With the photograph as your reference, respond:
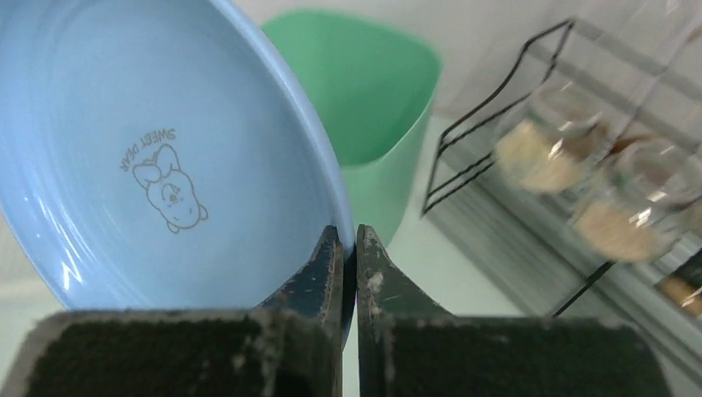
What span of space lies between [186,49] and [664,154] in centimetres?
40.7

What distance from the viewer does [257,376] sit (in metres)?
0.032

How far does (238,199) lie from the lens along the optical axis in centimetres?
17.2

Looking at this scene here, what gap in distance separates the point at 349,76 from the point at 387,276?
47.6cm

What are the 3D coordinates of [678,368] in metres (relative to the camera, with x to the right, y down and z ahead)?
(0.384, 0.199, 0.506)

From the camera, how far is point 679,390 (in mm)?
493

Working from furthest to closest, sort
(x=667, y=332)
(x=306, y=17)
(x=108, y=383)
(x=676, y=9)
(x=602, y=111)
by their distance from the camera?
(x=667, y=332)
(x=306, y=17)
(x=602, y=111)
(x=676, y=9)
(x=108, y=383)

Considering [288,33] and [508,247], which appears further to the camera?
[508,247]

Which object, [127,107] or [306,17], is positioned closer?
[127,107]

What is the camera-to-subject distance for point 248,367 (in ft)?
0.106

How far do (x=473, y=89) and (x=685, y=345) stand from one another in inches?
17.61

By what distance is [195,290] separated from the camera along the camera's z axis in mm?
199

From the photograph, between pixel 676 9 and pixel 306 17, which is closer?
pixel 676 9

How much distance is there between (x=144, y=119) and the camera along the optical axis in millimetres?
177

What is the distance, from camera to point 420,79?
1.532ft

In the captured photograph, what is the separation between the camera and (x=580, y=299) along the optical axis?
1.813 ft

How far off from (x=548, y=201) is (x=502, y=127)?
0.098 metres

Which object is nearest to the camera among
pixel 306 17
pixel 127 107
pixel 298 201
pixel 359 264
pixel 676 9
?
pixel 359 264

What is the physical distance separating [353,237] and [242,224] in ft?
0.216

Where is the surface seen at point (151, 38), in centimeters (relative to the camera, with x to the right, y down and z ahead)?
(-7.3, -5.9, 15.6)

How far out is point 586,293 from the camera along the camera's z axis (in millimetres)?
556

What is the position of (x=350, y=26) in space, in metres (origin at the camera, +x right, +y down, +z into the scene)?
(-0.001, -0.196, 0.485)

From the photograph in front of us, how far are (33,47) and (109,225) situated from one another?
0.276 feet
